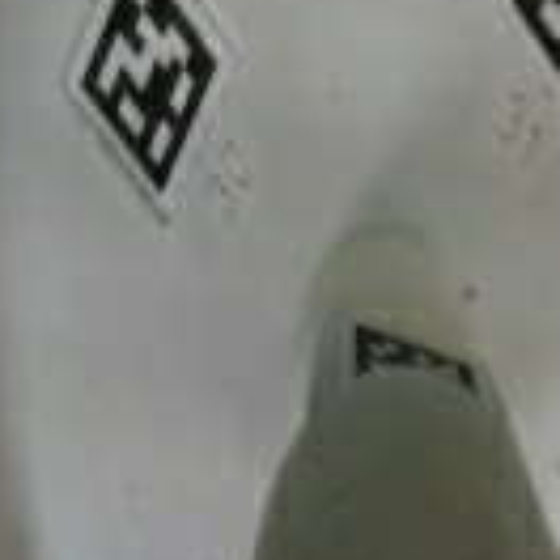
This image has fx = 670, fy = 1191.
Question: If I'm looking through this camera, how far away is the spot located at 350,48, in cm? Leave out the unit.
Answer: 13.9

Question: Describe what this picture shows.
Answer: A grayish-green rounded part with a small black and white tag on it extends over a pale surface that has printed markers and handwritten numbers.

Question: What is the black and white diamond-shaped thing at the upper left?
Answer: It is a square printed marker with a blocky pattern, like a fiducial tag, seen at an angle.

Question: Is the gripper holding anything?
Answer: No, the gripper doesn't appear to be holding anything.

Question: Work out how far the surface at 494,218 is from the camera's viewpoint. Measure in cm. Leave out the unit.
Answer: 13.9

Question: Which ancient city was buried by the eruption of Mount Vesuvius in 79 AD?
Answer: Pompeii was buried by that eruption, along with nearby towns such as Herculaneum.

